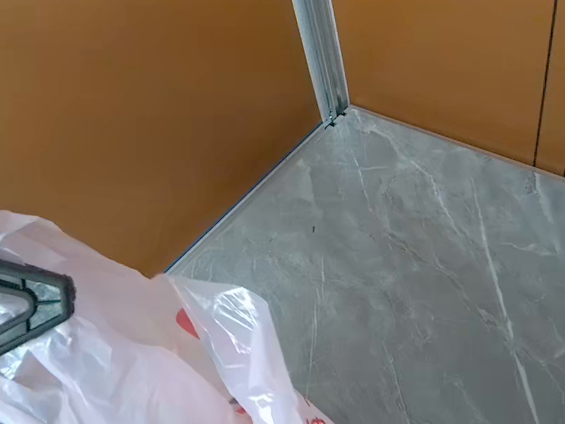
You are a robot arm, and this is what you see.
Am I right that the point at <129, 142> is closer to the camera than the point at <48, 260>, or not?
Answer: No.
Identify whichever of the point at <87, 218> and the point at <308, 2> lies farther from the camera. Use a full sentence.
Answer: Of the point at <87, 218> and the point at <308, 2>, the one with the larger depth is the point at <308, 2>.
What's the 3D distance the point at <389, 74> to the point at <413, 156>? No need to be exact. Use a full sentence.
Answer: The actual distance between the point at <389, 74> and the point at <413, 156> is close to 13 cm.
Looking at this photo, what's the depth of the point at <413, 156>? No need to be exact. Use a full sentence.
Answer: From the viewpoint of this photo, the point at <413, 156> is 74 cm away.
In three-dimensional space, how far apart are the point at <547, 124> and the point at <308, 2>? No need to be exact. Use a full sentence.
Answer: The Euclidean distance from the point at <547, 124> to the point at <308, 2> measures 37 cm.
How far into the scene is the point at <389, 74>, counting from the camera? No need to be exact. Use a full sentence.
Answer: The point at <389, 74> lies at roughly 77 cm from the camera.
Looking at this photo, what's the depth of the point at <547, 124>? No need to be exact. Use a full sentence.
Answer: The point at <547, 124> sits 64 cm from the camera.
